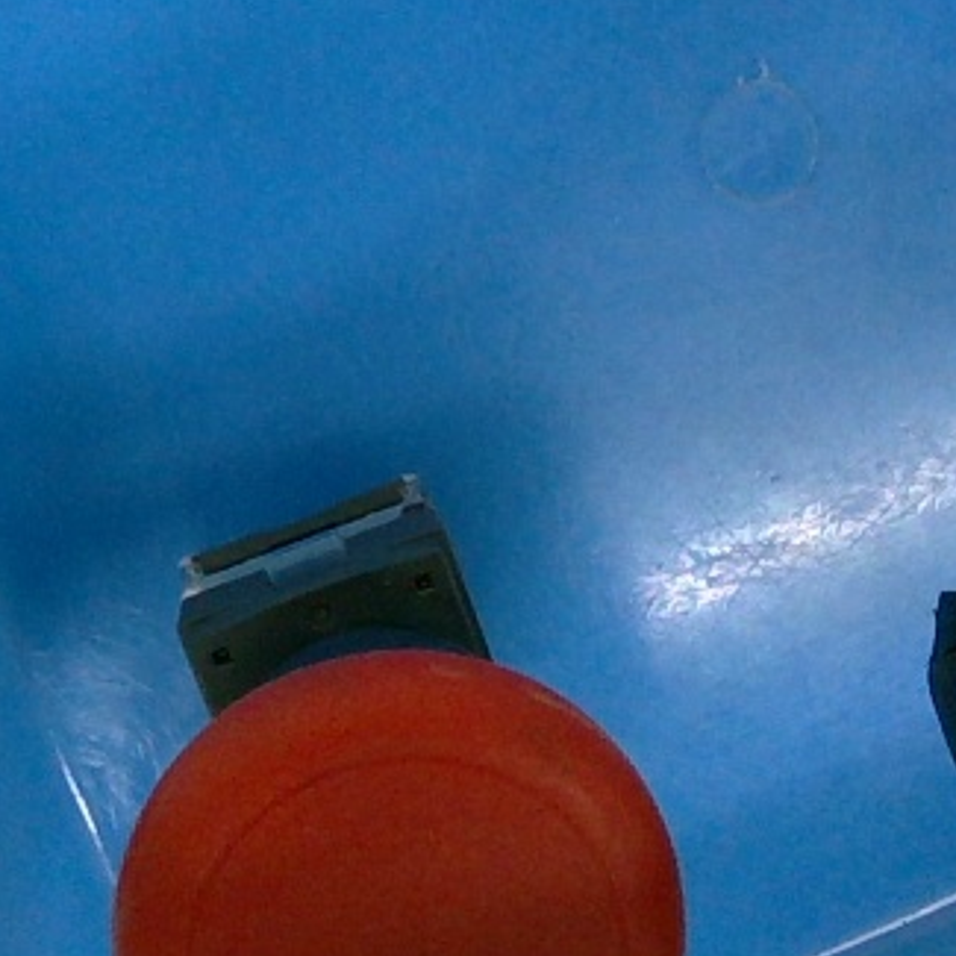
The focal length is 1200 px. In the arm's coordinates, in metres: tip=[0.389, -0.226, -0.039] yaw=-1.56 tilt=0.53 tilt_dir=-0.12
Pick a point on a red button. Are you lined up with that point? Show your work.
Red button: pixel (398, 854)
Where the gripper would land: (453, 652)
Error right in the image ≈ -0.007 m
Error up in the image ≈ -0.008 m
Image right, in the arm's axes = (cos(yaw), sin(yaw)) = (cos(-1.56), sin(-1.56)) = (0.011, -1.000)
Image up, in the arm's axes = (-sin(yaw), cos(yaw)) = (1.000, 0.011)
Move = error right × image right + error up × image up = -0.007 × (0.011, -1.000) + (-0.008) × (1.000, 0.011) = (-0.008, 0.007) m
Target = tip + move = (0.389, -0.226) + (-0.008, 0.007) = (0.381, -0.219) m
Length of the move = √((-0.008)² + 0.007²) = 0.011 m
Lined up (within 0.02 m)? 0.011 < 0.02, so yes
